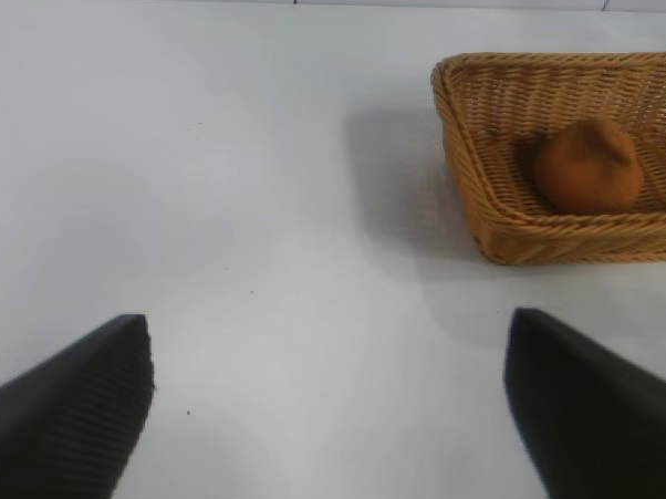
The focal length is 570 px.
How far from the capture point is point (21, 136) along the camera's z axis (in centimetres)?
48.7

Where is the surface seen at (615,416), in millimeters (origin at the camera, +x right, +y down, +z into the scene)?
(41, 24, 84)

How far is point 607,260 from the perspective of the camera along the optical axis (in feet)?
1.47

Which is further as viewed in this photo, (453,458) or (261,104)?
(261,104)

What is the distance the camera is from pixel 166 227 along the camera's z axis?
0.44m

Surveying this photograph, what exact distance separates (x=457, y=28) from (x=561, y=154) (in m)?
0.25

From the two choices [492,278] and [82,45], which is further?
[82,45]

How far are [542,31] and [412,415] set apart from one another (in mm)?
493

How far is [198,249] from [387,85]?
0.869ft

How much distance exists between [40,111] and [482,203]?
1.284ft

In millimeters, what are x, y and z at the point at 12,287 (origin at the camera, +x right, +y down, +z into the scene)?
(-222, 26, 402)

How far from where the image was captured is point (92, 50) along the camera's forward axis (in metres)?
0.56

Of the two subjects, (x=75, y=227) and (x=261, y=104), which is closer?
(x=75, y=227)

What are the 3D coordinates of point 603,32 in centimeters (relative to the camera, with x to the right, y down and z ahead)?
(31.5, -25.3, 66.1)

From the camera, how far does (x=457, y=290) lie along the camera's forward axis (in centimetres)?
43.0

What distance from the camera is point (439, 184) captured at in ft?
1.62

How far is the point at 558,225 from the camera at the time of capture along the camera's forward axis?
0.36 metres

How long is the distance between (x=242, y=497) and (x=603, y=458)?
0.935 ft

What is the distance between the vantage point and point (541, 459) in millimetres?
110

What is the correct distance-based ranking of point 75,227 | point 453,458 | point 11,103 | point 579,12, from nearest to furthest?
point 453,458
point 75,227
point 11,103
point 579,12

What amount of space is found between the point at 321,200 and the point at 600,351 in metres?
0.38

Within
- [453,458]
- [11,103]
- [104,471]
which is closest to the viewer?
[104,471]

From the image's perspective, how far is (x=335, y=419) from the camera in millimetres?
364
